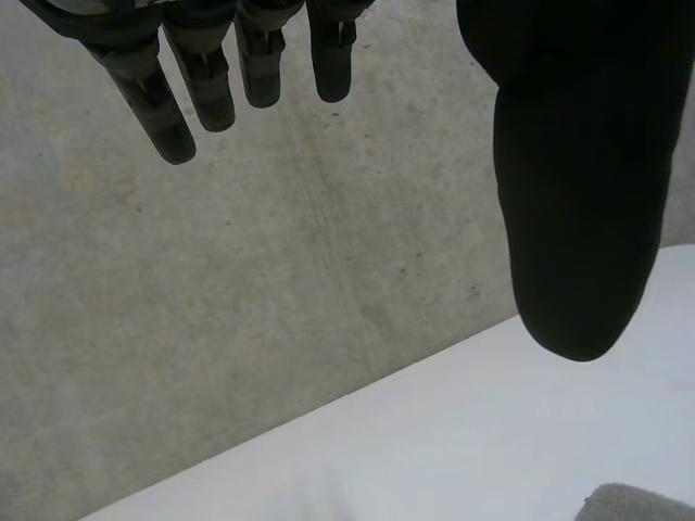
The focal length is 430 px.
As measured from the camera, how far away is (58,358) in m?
0.57

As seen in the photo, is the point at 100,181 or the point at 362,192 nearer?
the point at 100,181

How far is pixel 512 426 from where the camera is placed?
444 millimetres

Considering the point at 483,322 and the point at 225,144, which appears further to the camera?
the point at 483,322

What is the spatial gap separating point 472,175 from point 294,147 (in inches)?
12.19

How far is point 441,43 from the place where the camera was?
0.71 metres

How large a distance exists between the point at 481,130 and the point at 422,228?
204 millimetres

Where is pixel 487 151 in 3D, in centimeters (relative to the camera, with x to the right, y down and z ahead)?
(24.2, -19.7, 74.2)

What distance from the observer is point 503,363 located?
59.3cm

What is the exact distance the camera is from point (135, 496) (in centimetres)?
59.1

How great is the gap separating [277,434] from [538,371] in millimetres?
375

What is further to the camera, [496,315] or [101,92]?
[496,315]

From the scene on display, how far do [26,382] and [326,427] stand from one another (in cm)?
40.8

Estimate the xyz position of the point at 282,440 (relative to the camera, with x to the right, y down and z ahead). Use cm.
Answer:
(-9.4, 25.2, 60.8)

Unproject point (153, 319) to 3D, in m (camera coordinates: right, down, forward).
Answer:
(-0.278, 0.079, 0.606)

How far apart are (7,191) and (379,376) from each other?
59.0 centimetres

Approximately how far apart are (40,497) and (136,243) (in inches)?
14.40

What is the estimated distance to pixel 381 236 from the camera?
2.279 feet

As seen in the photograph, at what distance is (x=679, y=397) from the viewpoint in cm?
39.3

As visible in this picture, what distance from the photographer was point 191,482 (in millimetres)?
578

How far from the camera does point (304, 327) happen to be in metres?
0.66
